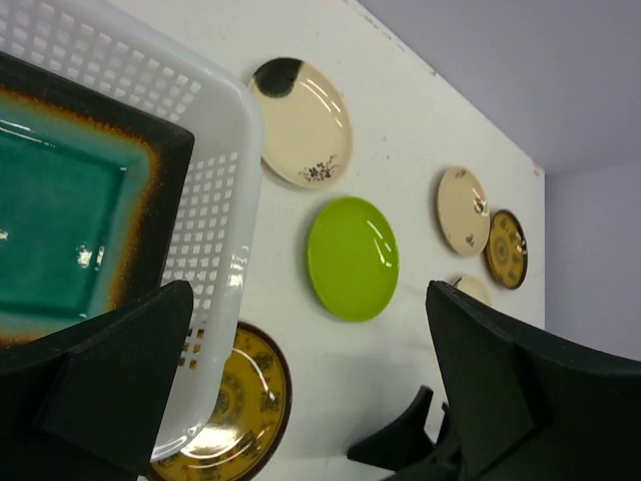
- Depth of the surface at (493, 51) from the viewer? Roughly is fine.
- ~59 cm.
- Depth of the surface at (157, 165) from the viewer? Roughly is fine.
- ~30 cm.
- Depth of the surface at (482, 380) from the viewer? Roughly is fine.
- ~10 cm.
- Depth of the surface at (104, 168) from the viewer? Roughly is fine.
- ~29 cm.
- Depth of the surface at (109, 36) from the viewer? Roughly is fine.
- ~24 cm.
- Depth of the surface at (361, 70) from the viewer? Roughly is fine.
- ~53 cm.
